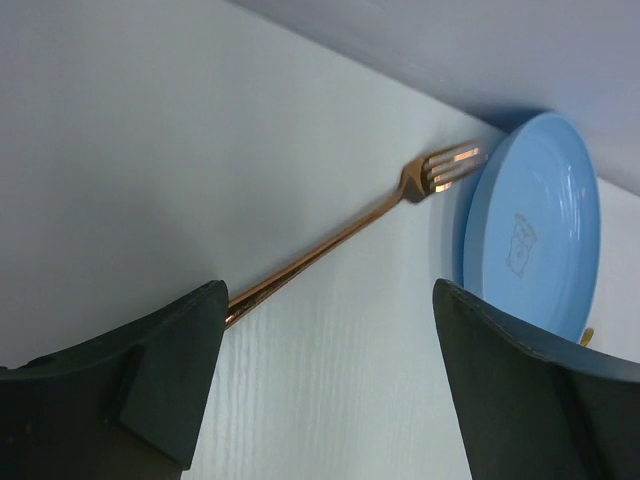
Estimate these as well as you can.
does the tool need to go right to center on the blue plate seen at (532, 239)
Answer yes or no. Answer: yes
my fingertips and the fork: how far apart? Give it in centimetres. Number only. Answer: 10.8
With 29 cm more along my pointing direction, would I still be short of the blue plate? Answer yes or no. Answer: no
